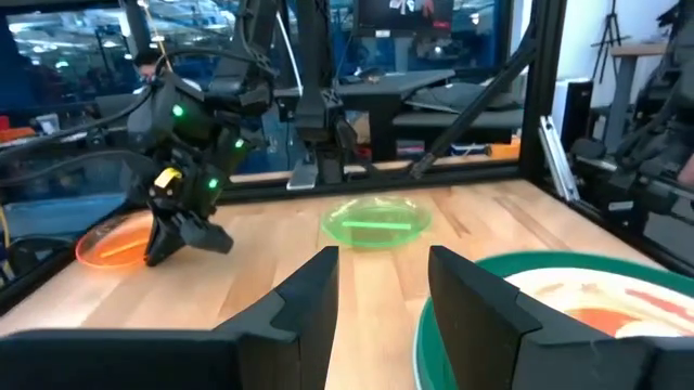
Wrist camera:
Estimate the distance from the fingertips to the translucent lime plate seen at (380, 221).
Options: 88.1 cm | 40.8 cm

40.8 cm

